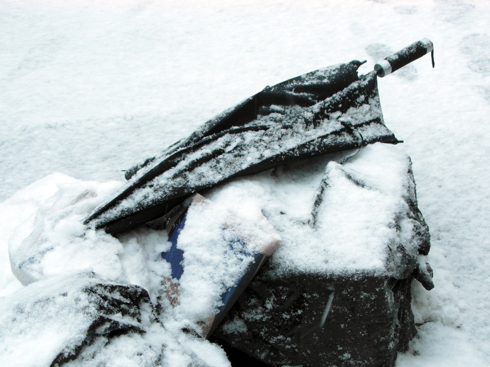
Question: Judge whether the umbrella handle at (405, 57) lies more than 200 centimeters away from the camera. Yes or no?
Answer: No

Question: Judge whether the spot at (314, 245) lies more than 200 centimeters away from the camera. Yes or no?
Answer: No

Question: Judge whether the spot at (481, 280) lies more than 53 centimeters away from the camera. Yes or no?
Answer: Yes

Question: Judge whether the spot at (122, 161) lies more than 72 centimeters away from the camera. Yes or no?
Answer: Yes

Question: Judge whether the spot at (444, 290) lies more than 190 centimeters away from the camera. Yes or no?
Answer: No

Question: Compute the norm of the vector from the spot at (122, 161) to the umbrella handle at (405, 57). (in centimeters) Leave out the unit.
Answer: 62.4

